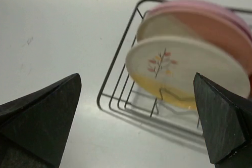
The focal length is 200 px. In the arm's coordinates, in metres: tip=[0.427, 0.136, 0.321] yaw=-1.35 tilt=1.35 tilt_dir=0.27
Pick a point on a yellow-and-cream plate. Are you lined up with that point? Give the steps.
Yellow-and-cream plate: at (185, 68)
Spot straight below the gripper: (177, 127)
Error right in the image ~ 0.032 m
Error up in the image ~ 0.072 m
Image right, in the arm's axes = (cos(yaw), sin(yaw)) = (cos(-1.35), sin(-1.35)) = (0.219, -0.976)
Image up, in the arm's axes = (-sin(yaw), cos(yaw)) = (0.976, 0.219)
Move = error right * image right + error up * image up = 0.032 * (0.219, -0.976) + 0.072 * (0.976, 0.219) = (0.077, -0.015) m
Goal = tip + move = (0.427, 0.136) + (0.077, -0.015) = (0.504, 0.121) m
Distance to move = sqrt(0.077**2 + (-0.015)**2) = 0.078 m
Lined up (within 0.02 m)? 0.078 >= 0.02, so no
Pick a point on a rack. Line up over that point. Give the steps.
Rack: at (114, 83)
Spot straight below the gripper: (177, 127)
Error right in the image ~ -0.146 m
Error up in the image ~ 0.107 m
Image right, in the arm's axes = (cos(yaw), sin(yaw)) = (cos(-1.35), sin(-1.35)) = (0.219, -0.976)
Image up, in the arm's axes = (-sin(yaw), cos(yaw)) = (0.976, 0.219)
Move = error right * image right + error up * image up = -0.146 * (0.219, -0.976) + 0.107 * (0.976, 0.219) = (0.072, 0.166) m
Goal = tip + move = (0.427, 0.136) + (0.072, 0.166) = (0.499, 0.302) m
Distance to move = sqrt(0.072**2 + 0.166**2) = 0.181 m
Lined up to begin with (within 0.02 m)? 0.181 >= 0.02, so no
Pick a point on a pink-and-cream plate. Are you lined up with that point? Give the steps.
Pink-and-cream plate: at (205, 28)
Spot straight below the gripper: (177, 127)
Error right in the image ~ 0.066 m
Error up in the image ~ 0.104 m
Image right, in the arm's axes = (cos(yaw), sin(yaw)) = (cos(-1.35), sin(-1.35)) = (0.219, -0.976)
Image up, in the arm's axes = (-sin(yaw), cos(yaw)) = (0.976, 0.219)
Move = error right * image right + error up * image up = 0.066 * (0.219, -0.976) + 0.104 * (0.976, 0.219) = (0.116, -0.042) m
Goal = tip + move = (0.427, 0.136) + (0.116, -0.042) = (0.543, 0.094) m
Distance to move = sqrt(0.116**2 + (-0.042)**2) = 0.123 m
Lined up (within 0.02 m)? 0.123 >= 0.02, so no
